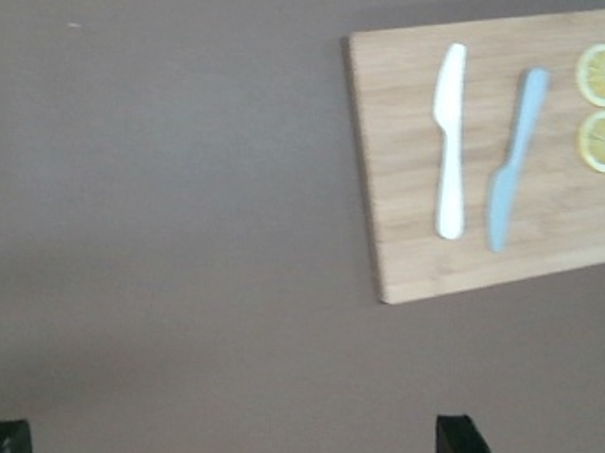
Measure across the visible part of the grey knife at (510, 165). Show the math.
Real span ≈ 17.0 cm
Endpoints: (489, 245), (537, 68)
Span in pixels = √((537 − 489)² + (245 − 68)²) = 183 px
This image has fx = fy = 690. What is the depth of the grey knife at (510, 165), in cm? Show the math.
Depth = focal length × real span / span in pixels = 690 × 17.0 / 183 = 64.1 cm
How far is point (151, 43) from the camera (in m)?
0.57
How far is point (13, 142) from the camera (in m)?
0.54
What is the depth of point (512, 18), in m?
0.63
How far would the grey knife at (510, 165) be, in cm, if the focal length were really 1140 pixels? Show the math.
Depth = focal length × real span / span in pixels = 1140 × 17.0 / 183 = 105.9 cm
